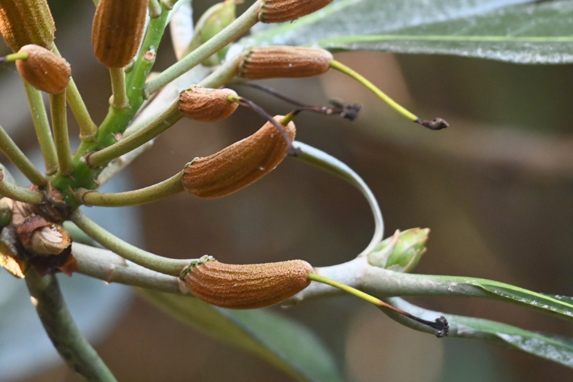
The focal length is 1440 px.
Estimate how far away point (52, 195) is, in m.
0.262
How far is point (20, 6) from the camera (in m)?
0.253
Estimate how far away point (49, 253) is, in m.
0.254
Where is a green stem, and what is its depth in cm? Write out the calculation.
Pixel: (131, 248)
Edges: (73, 221), (180, 271)
Span in pixels = √((180 − 73)² + (271 − 221)²) = 118 px
True span ≈ 2.1 cm
Depth = focal length × true span ÷ span in pixels = 1440 × 2.1 ÷ 118 = 25.6 cm
